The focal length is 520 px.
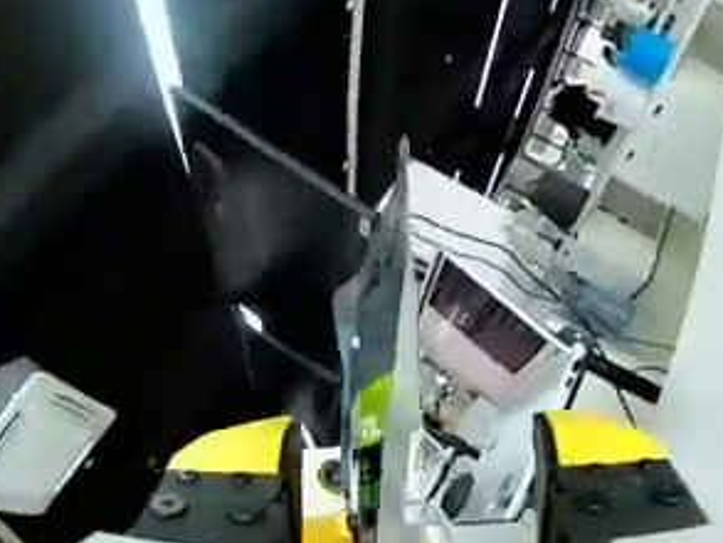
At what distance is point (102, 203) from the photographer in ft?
7.50

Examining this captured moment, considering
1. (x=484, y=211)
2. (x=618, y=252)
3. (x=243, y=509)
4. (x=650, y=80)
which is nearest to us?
(x=243, y=509)

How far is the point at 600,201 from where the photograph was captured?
132.65 inches

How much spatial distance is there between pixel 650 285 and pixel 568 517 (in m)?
3.59

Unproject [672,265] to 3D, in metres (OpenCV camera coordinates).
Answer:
(1.978, 0.021, 2.909)

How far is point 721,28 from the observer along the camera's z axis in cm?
237.4

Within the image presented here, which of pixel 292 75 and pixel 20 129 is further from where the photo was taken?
pixel 292 75

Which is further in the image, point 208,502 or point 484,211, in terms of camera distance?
point 484,211

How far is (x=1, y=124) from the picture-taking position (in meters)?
1.66

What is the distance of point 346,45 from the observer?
10.161ft

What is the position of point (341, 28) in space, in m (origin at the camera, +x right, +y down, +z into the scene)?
(-0.146, -1.494, 2.965)

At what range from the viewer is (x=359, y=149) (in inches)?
155.47

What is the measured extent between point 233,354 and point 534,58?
429.8cm

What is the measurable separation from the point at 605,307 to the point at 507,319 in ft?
9.89

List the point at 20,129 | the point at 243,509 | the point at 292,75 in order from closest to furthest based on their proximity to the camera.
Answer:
the point at 243,509 < the point at 20,129 < the point at 292,75

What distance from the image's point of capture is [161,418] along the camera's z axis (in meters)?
3.53

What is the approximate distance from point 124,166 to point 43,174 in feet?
1.43

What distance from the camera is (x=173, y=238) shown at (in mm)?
2786

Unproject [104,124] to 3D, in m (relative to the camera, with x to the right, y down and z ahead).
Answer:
(-1.171, -0.611, 2.068)

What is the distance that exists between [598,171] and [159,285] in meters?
2.89

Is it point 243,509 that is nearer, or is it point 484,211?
point 243,509

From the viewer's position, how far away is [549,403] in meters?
0.64

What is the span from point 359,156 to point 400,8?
4.038 ft
